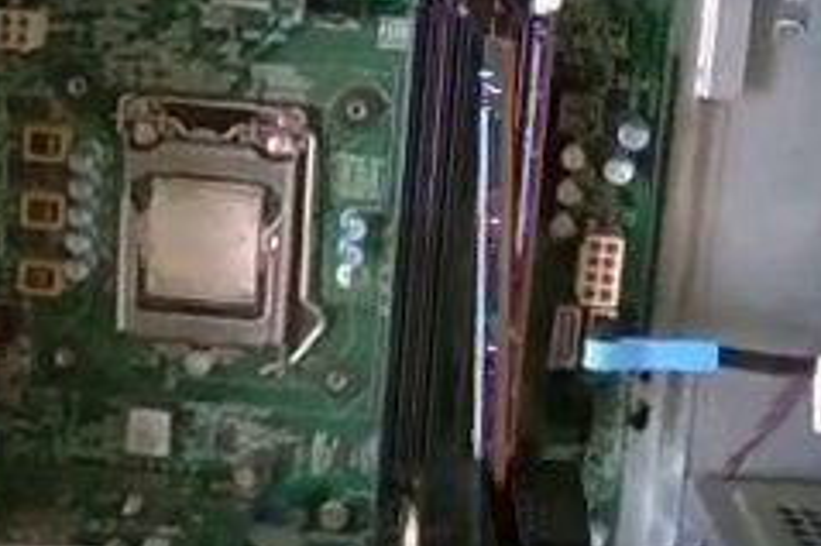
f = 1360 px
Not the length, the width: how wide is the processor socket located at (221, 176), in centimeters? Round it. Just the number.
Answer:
5
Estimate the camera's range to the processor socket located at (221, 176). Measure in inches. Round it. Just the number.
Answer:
14
